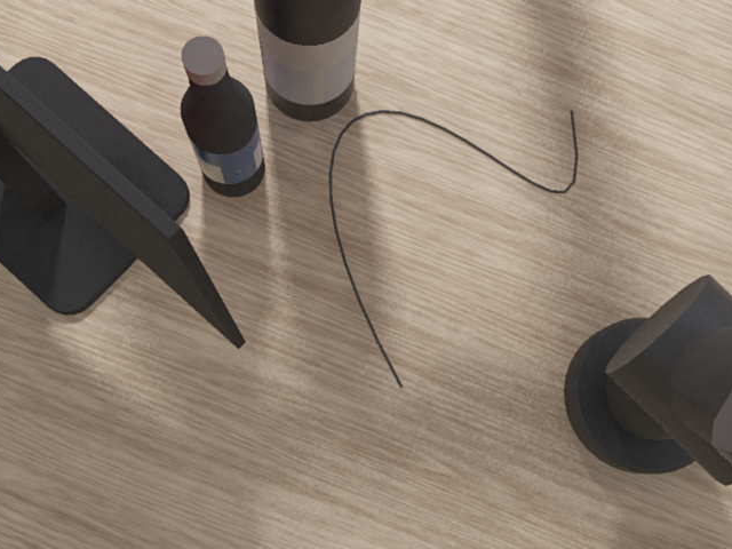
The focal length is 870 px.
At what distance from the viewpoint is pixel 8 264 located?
796 millimetres

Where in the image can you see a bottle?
(221, 121)

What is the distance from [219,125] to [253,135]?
50mm

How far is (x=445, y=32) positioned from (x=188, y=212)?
31.6 cm

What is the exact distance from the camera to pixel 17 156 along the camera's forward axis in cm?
68.5

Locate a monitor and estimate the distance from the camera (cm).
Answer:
[57,227], 80.6 cm

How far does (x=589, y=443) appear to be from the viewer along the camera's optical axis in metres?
0.77

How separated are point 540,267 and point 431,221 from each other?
4.45 inches

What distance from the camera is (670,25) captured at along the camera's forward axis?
2.945 ft

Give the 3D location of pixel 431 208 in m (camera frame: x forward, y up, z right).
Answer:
(0.840, 0.063, 0.063)

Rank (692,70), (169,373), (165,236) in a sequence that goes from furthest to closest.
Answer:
(692,70), (169,373), (165,236)

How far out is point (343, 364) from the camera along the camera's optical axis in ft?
2.63

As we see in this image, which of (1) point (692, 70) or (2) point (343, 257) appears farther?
(1) point (692, 70)

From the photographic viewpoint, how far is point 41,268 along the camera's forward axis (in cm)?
79.7

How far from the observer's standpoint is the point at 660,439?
2.494 ft

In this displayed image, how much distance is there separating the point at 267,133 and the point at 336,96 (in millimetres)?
81

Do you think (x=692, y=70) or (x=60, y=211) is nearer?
(x=60, y=211)

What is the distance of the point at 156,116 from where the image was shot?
84.6 centimetres

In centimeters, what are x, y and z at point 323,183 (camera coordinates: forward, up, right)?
(84.0, 8.8, -4.1)
